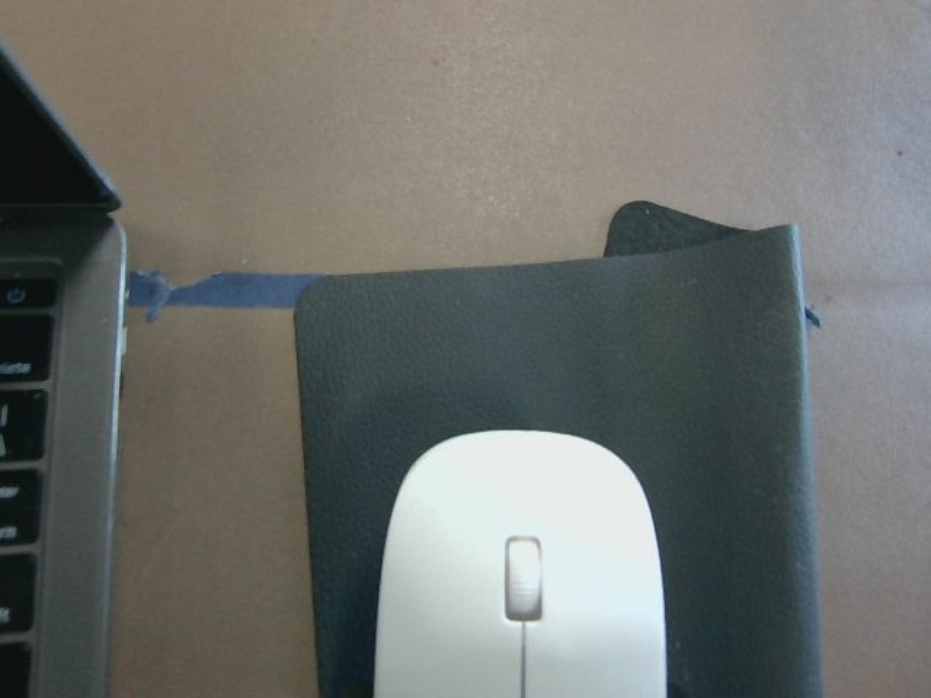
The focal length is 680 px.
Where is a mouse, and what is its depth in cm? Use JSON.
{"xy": [521, 582], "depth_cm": 12.6}
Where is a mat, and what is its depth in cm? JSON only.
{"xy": [697, 380], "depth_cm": 18.9}
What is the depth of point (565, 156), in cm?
21.1
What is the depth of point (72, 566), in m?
0.15
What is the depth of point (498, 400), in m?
0.19
